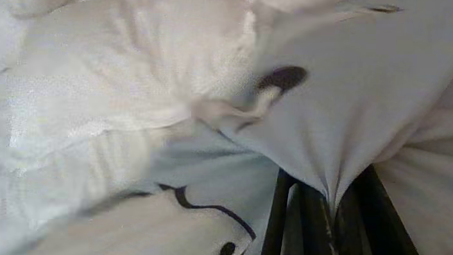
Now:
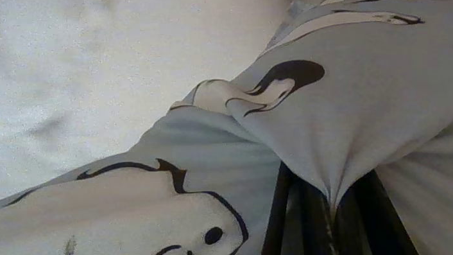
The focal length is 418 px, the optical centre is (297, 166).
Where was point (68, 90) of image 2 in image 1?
[200, 95]
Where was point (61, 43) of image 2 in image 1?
[205, 56]
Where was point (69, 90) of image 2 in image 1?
[202, 95]
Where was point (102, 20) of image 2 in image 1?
[245, 40]
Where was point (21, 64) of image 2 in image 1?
[167, 69]
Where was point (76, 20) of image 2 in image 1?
[220, 37]
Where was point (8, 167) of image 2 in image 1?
[135, 155]
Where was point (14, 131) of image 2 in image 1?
[146, 125]
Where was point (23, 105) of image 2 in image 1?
[160, 103]
